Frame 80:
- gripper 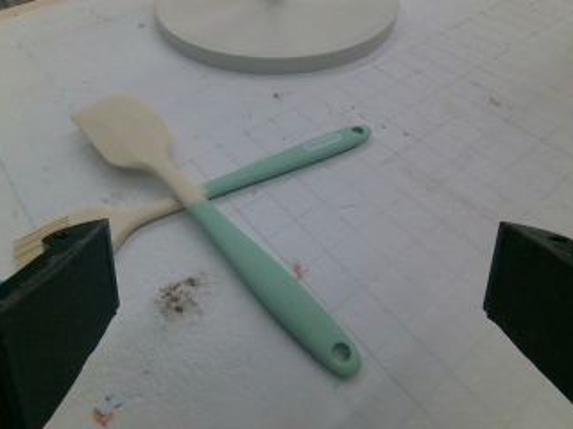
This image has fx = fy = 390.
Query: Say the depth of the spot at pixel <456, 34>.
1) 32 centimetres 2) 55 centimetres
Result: 1
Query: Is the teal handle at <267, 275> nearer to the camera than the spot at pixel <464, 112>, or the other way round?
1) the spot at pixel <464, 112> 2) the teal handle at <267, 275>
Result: 2
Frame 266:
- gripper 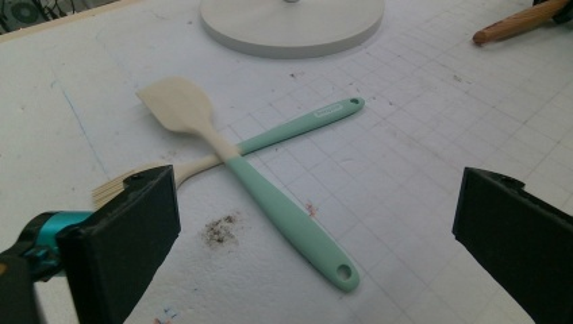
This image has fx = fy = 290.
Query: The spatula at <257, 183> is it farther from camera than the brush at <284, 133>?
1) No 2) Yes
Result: 1
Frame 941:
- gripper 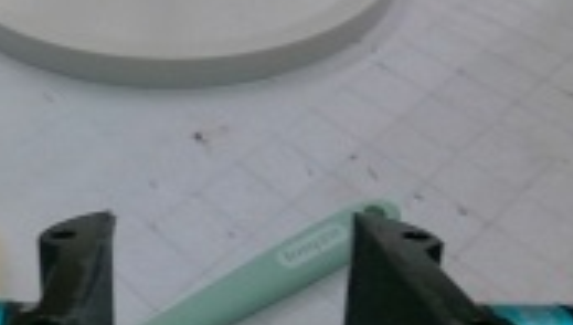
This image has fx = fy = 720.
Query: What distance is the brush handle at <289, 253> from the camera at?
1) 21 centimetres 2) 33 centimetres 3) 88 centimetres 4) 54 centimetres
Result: 1
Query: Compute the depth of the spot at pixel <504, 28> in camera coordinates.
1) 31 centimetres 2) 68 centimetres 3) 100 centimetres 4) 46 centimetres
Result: 1
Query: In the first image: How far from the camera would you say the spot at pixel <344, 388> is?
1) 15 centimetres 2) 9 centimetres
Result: 1
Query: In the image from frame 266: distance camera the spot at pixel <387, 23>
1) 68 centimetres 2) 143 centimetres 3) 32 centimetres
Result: 3
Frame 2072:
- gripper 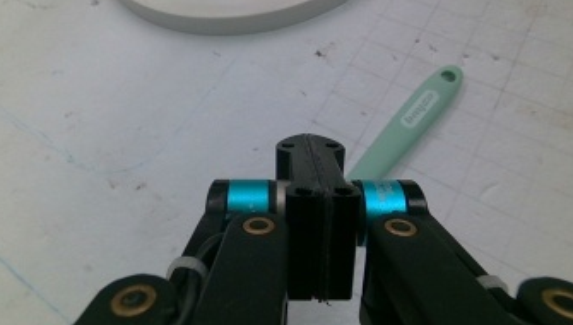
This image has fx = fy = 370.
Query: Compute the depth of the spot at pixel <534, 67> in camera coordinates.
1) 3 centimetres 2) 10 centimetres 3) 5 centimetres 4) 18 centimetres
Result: 4
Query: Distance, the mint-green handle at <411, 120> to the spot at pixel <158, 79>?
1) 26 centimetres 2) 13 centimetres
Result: 2
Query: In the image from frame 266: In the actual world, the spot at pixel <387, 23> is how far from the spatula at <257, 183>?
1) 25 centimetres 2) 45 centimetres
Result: 1
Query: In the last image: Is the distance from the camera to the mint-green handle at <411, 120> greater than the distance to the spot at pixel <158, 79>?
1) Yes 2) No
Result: 2
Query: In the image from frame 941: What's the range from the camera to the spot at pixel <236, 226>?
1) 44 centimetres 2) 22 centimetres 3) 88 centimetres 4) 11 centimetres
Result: 2
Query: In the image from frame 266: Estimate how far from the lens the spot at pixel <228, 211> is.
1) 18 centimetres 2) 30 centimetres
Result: 1
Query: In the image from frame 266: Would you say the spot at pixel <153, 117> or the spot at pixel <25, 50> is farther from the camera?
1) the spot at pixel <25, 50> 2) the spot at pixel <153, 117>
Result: 1
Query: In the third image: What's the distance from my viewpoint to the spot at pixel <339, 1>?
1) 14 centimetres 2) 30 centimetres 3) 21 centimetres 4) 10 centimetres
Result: 2
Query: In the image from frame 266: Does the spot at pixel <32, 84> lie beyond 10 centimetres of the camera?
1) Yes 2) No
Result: 1
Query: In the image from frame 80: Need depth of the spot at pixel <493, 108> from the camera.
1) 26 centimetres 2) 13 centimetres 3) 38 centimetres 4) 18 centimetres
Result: 1
